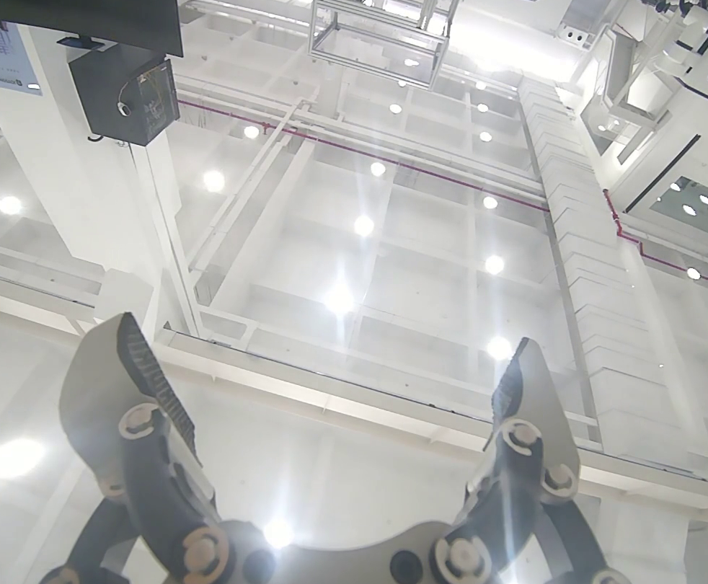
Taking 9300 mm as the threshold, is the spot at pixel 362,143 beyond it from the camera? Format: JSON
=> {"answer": false}
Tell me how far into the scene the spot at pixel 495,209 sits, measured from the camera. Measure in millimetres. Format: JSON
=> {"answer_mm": 4880}
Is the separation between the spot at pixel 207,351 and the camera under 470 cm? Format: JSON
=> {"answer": true}
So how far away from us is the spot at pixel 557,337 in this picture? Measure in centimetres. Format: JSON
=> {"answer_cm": 379.0}
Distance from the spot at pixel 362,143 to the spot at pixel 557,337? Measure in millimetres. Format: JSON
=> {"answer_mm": 3419}
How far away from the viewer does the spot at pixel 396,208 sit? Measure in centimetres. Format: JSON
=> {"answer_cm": 446.2}
